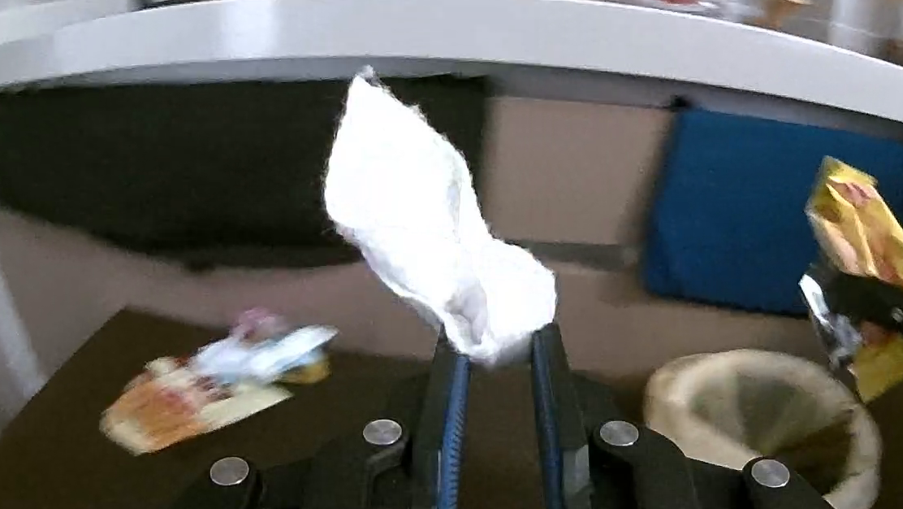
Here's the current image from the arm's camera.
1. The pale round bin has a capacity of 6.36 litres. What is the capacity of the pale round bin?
6.36 litres
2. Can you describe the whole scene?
A black gripper holds up a crumpled white tissue or cloth above a dark brown surface. Some colourful crumpled wrappers lie on the left, while a pale round bin stands on the right with a shiny yellow packet held above it by another dark gripper. Behind them are a dark panel or cloth, a blue one and a curved white edge.
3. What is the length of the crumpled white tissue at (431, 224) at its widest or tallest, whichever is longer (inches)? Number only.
2.7
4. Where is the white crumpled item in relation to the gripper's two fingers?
Held between their tips
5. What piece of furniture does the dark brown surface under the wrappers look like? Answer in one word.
Table
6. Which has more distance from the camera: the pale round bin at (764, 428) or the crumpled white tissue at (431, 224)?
pale round bin
